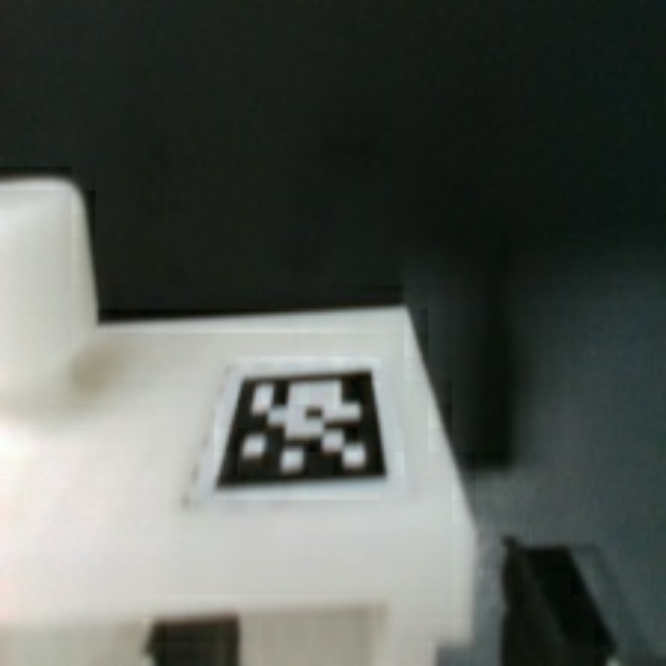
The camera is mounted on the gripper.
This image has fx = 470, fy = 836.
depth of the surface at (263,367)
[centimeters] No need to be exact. Looks like 7 cm.
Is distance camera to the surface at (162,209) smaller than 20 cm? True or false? true
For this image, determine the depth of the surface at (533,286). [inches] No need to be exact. That's 4 in.
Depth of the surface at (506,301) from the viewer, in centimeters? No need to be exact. Roughly 9 cm from the viewpoint.
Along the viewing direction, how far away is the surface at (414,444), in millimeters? Looks like 57 mm.
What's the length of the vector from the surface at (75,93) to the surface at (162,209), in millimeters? My estimate is 18 mm.
